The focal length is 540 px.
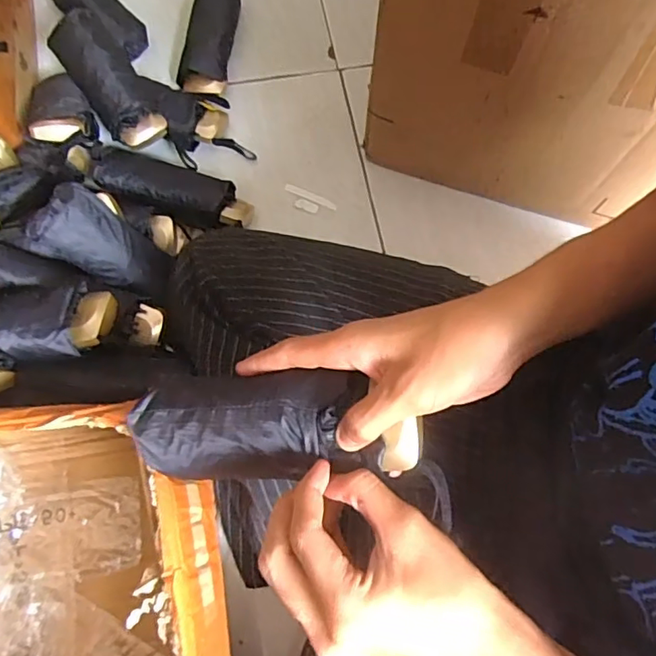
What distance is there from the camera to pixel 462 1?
41.6 centimetres

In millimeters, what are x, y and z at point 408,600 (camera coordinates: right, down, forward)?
(36, 122, 242)

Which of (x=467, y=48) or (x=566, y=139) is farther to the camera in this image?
(x=566, y=139)

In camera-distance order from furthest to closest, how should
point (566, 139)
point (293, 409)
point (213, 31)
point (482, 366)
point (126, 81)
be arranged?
1. point (213, 31)
2. point (126, 81)
3. point (566, 139)
4. point (293, 409)
5. point (482, 366)

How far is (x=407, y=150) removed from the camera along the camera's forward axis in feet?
2.00

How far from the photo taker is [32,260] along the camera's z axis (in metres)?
0.49

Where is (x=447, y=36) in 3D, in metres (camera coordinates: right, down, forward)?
(0.102, -0.250, 0.451)

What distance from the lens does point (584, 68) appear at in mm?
426

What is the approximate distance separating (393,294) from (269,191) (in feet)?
0.81

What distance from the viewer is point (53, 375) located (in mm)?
455

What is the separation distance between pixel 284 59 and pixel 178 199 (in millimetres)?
262

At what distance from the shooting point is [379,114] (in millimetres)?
573

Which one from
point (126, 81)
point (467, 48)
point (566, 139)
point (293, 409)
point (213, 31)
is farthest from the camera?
point (213, 31)

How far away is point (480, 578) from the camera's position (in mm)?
258

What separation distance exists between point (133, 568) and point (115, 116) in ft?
1.52

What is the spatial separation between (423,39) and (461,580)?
42.9cm

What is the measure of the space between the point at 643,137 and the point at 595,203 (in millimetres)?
114

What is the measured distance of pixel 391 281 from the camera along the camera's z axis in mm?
488

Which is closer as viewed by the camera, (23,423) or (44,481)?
(23,423)

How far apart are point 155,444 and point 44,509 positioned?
249 mm

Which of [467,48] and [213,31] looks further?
[213,31]

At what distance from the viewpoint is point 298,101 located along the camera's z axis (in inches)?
26.78

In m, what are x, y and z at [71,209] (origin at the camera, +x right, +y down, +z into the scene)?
(-0.219, -0.101, 0.463)
